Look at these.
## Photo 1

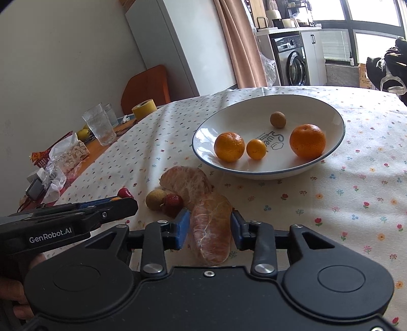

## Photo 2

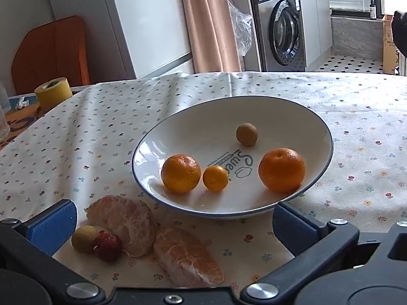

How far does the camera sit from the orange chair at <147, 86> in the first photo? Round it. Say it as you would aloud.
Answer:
one hundred fifteen centimetres
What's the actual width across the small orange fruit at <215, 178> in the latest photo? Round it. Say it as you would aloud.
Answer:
three centimetres
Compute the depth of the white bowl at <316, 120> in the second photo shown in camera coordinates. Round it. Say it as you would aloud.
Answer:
thirty-one centimetres
